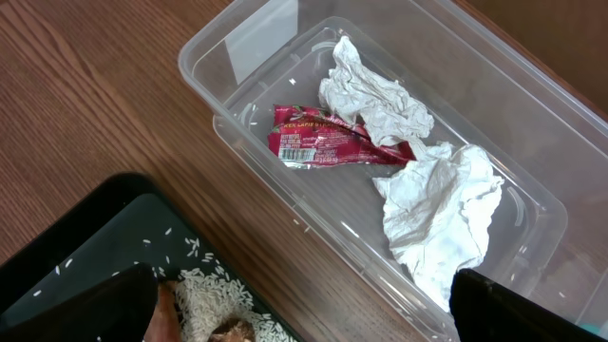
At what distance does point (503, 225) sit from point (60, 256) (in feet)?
1.322

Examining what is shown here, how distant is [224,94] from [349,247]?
6.99 inches

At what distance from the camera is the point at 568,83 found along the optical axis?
1.175 feet

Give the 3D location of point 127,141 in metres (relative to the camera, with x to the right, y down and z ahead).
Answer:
(-0.169, -0.030, 0.293)

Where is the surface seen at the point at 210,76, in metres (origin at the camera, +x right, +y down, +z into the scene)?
(-0.073, -0.075, 0.239)

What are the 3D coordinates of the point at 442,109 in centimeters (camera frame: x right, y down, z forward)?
(14.4, -6.6, 32.2)

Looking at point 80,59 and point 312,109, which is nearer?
point 312,109

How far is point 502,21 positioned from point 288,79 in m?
0.275

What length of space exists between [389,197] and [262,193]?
11.8 cm

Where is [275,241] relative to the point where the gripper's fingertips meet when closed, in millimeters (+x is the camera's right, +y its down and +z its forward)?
(-26, 29, 185)

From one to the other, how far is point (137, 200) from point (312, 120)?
0.565 feet

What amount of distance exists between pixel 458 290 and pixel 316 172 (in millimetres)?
210

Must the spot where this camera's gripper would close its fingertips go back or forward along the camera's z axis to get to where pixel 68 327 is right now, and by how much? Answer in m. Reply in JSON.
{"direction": "back", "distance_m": 0.034}

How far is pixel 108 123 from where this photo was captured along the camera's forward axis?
29.6 centimetres

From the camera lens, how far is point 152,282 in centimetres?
9.5

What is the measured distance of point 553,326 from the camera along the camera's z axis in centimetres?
6.1

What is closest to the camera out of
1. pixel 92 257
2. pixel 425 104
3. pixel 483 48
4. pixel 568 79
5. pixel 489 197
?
pixel 483 48

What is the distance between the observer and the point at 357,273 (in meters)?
0.279

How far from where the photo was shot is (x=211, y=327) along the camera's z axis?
9.96 inches

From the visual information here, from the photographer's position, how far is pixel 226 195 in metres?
0.287

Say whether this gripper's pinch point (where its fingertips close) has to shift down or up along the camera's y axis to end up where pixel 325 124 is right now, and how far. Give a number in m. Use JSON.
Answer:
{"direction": "up", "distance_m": 0.074}

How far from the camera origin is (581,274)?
0.297 metres

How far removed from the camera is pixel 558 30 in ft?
1.093

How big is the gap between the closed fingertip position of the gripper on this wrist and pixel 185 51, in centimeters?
17.4

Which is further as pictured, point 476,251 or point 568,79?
point 568,79

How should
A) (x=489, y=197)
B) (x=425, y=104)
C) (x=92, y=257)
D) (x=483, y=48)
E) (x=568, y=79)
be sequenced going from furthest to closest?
(x=568, y=79) > (x=425, y=104) > (x=489, y=197) > (x=92, y=257) > (x=483, y=48)
